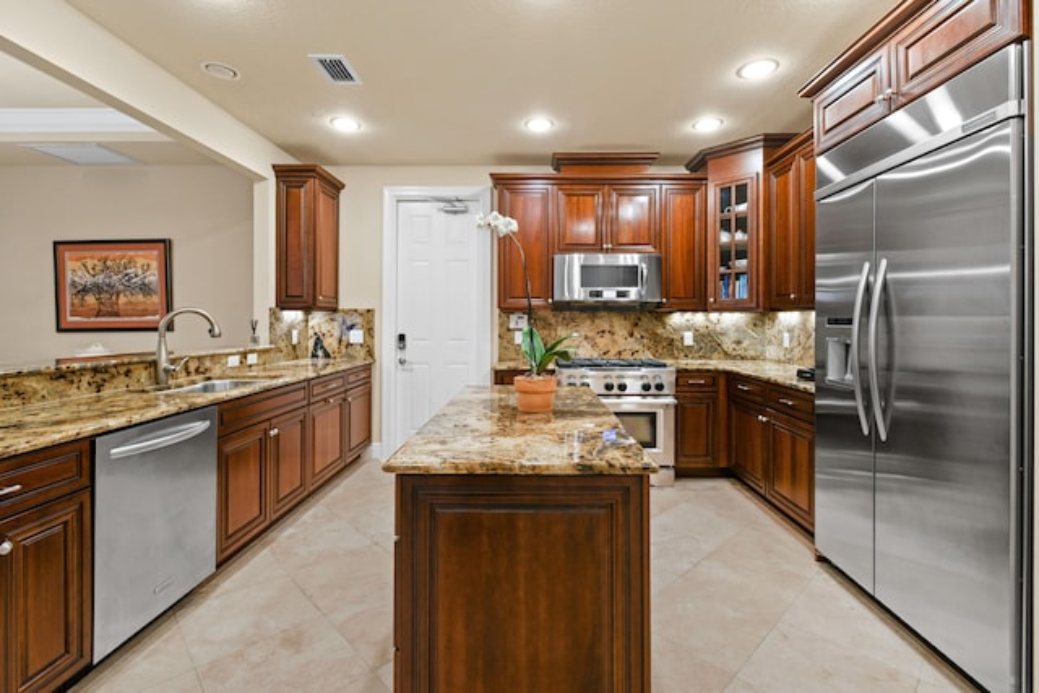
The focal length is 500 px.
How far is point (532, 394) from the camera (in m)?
1.969
